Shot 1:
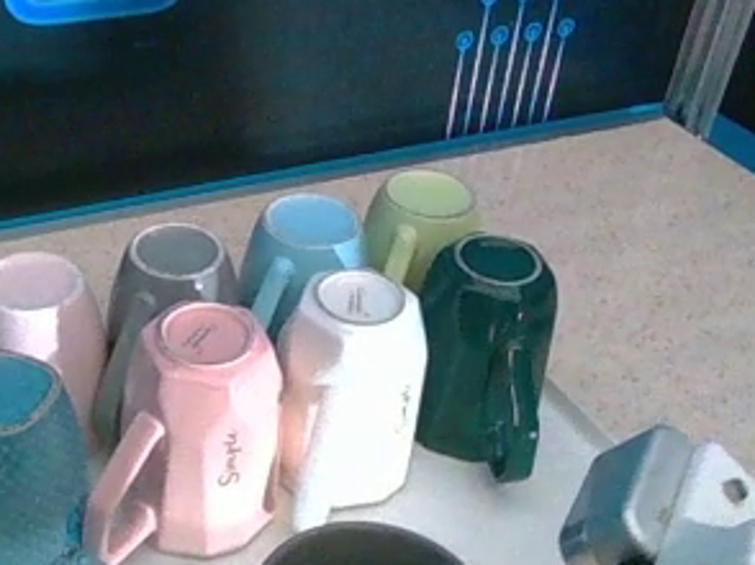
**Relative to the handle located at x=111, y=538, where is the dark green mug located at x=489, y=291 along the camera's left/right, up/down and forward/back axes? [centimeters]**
19 centimetres right; 12 centimetres up; 4 centimetres forward

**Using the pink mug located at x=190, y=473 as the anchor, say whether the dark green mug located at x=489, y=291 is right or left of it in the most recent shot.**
right

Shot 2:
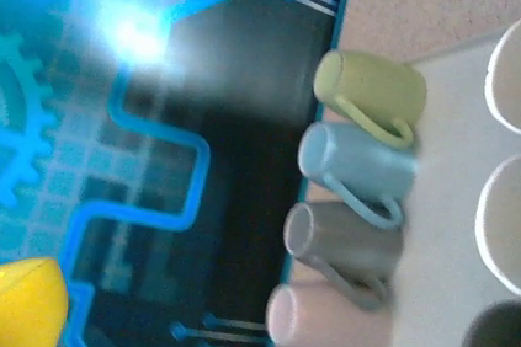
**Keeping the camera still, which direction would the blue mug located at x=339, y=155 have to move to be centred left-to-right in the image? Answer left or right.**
left

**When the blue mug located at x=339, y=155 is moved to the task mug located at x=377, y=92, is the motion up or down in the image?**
up

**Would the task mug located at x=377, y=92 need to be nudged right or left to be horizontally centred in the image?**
left

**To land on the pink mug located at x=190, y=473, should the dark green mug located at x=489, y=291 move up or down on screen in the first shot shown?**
down

